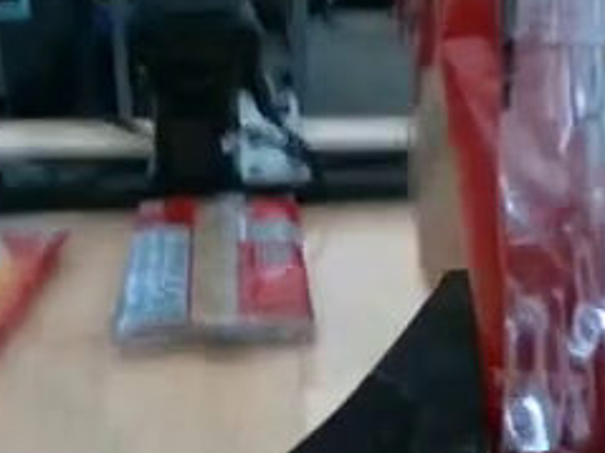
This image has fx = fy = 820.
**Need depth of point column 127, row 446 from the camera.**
36.9 centimeters.

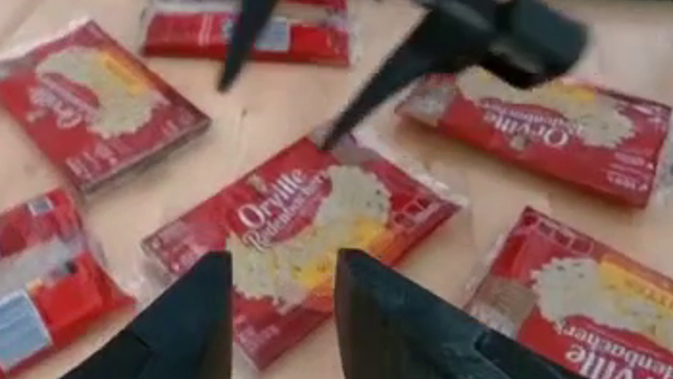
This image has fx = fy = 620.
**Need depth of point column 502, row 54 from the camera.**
28.4 centimeters.

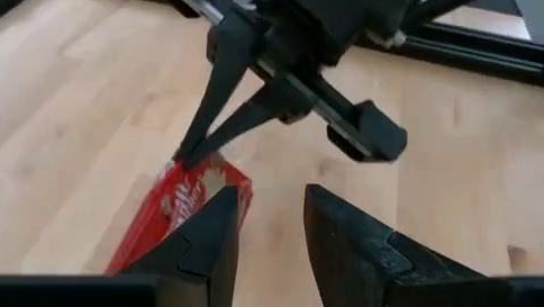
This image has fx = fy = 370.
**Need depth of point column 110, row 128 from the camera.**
35.7 centimeters.

